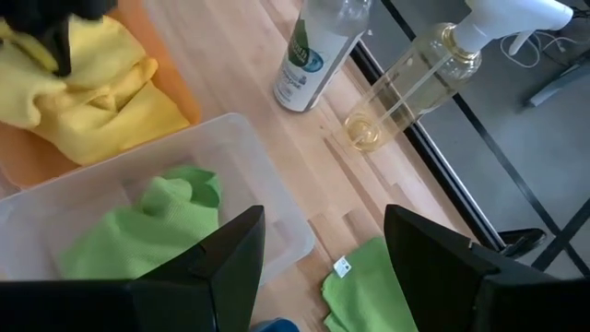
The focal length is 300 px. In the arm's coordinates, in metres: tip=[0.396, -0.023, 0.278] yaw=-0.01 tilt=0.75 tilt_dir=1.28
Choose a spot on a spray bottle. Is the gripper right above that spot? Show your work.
Spray bottle: at (461, 55)
Spot straight below the gripper: (248, 260)
Error right in the image ≈ 0.171 m
Error up in the image ≈ 0.182 m
Image right, in the arm's axes = (cos(yaw), sin(yaw)) = (cos(-0.01), sin(-0.01)) = (1.000, -0.010)
Image up, in the arm's axes = (-sin(yaw), cos(yaw)) = (0.010, 1.000)
Move = error right × image right + error up × image up = 0.171 × (1.000, -0.010) + 0.182 × (0.010, 1.000) = (0.173, 0.180) m
Goal = tip + move = (0.396, -0.023) + (0.173, 0.180) = (0.569, 0.157) m
Length of the move = √(0.173² + 0.180²) = 0.250 m
Lined up (within 0.02 m)? 0.250 ≥ 0.02, so no
